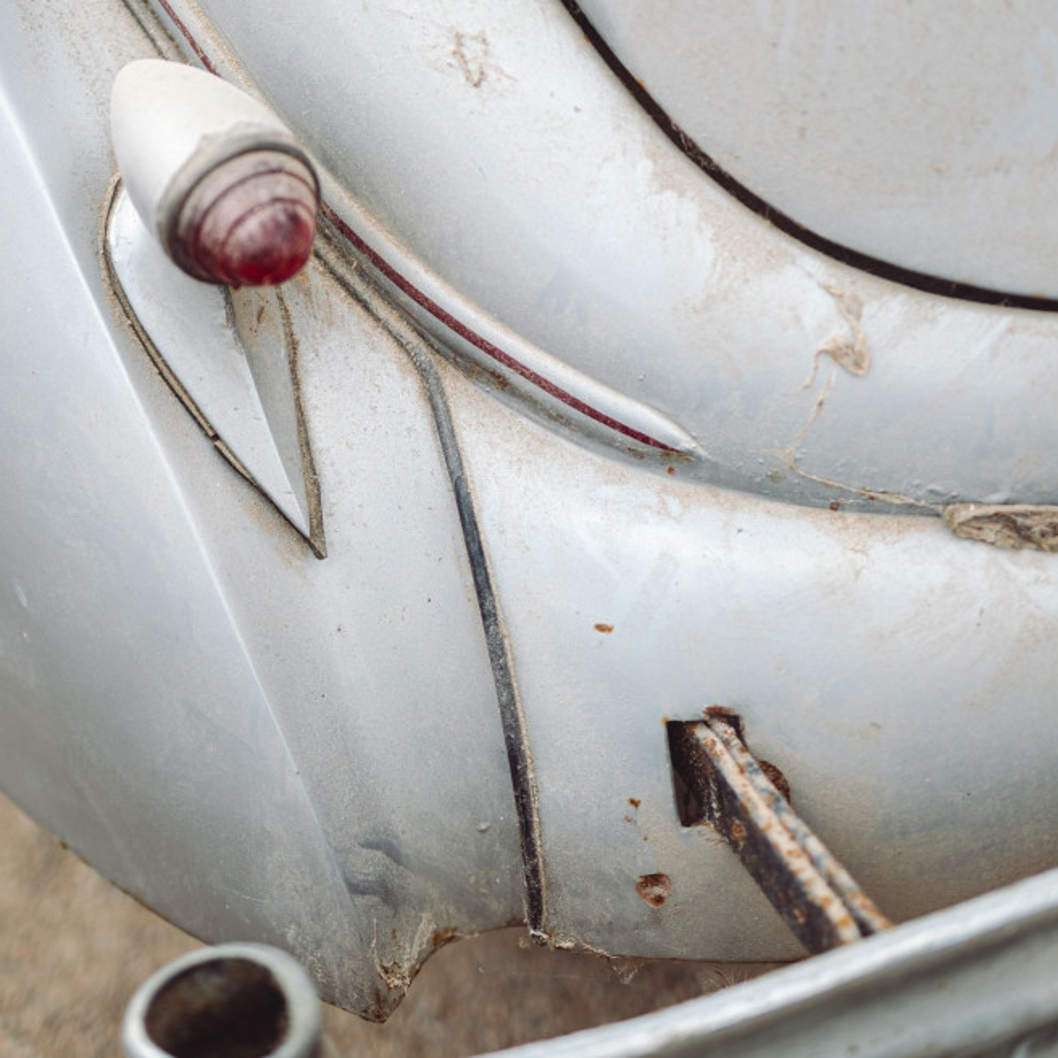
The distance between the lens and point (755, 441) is 36.5 inches.
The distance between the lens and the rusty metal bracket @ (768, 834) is 33.1 inches.
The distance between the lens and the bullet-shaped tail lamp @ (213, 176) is 31.6 inches.
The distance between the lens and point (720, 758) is 34.9 inches.
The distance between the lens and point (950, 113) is 35.4 inches.
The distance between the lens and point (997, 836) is 36.6 inches.
